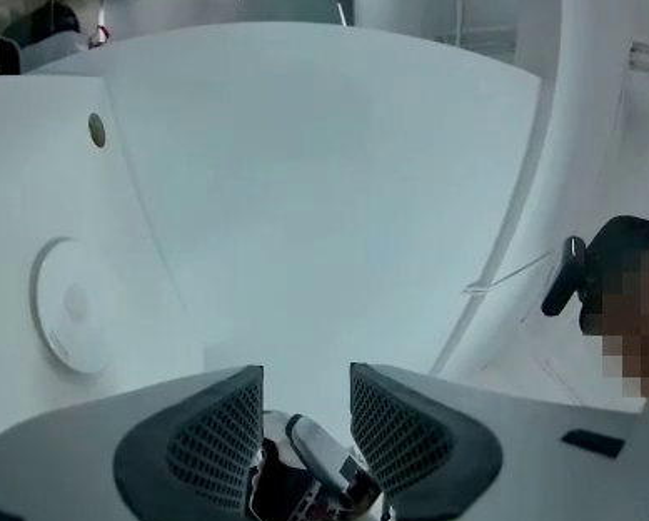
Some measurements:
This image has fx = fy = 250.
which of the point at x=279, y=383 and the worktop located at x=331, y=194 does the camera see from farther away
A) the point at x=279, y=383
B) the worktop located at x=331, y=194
A
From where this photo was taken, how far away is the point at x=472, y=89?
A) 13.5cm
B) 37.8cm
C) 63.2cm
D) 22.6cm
C
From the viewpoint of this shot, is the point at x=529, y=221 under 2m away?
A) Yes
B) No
A
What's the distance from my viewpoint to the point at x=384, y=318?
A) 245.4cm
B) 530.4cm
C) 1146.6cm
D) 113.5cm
D
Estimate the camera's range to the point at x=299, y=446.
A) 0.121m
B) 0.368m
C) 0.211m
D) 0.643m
C
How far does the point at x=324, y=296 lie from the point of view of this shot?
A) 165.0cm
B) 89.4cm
B
